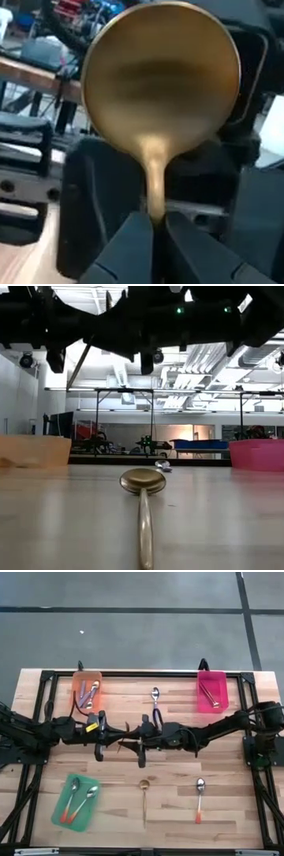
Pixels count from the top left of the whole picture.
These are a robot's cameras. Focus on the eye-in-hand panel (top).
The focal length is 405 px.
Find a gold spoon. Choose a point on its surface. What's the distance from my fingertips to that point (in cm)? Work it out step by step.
Where the fingertips would meet: at (160, 232), depth ≈ 11.0 cm
Gold spoon: at (160, 72), depth ≈ 11.7 cm
Forward = object depth − fingertip depth = 11.7 − 11.0 = 0.7 cm
Right of the fingertips ≈ 0.1 cm
Down from the fingertips ≈ -4.5 cm
Straight-line distance = √(forward² + right² + down²) = √(0.7² + 0.1² + (-4.5)²) = 4.6 cm
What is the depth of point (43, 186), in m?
0.17
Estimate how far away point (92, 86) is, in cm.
11.6
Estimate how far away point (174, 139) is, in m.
0.12
